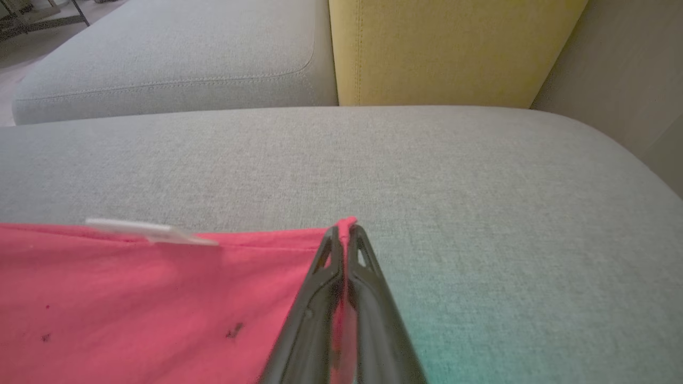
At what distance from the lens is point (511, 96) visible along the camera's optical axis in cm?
38.3

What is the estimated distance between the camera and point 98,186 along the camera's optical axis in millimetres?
185

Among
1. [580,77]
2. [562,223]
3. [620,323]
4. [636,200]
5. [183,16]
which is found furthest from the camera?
[183,16]

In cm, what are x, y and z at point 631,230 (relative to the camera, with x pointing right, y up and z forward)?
(19.4, -1.1, 16.7)

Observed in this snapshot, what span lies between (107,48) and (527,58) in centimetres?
65.0

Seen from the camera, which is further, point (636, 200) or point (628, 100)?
point (628, 100)

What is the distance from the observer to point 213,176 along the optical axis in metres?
0.190

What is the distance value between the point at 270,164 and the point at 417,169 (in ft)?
0.366

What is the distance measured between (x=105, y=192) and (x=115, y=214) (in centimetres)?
2.9

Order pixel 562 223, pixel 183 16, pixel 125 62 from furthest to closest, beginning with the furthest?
1. pixel 183 16
2. pixel 125 62
3. pixel 562 223

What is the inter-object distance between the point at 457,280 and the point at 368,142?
0.132 metres

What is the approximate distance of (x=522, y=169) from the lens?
0.203m

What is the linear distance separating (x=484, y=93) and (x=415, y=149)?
0.810 feet

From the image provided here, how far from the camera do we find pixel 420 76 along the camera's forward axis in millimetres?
353

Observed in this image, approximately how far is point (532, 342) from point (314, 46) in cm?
51.5

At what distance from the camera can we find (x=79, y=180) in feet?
0.630

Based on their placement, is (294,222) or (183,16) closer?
(294,222)

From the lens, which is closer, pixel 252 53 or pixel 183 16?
pixel 252 53

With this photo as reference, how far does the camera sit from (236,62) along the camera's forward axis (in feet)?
1.319

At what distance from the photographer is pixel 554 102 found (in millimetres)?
376

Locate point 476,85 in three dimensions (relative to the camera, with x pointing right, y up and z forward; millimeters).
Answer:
(189, 182, 365)

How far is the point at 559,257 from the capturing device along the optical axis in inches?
5.96

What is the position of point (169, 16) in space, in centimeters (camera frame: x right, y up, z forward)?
(-32.6, 37.5, 47.9)
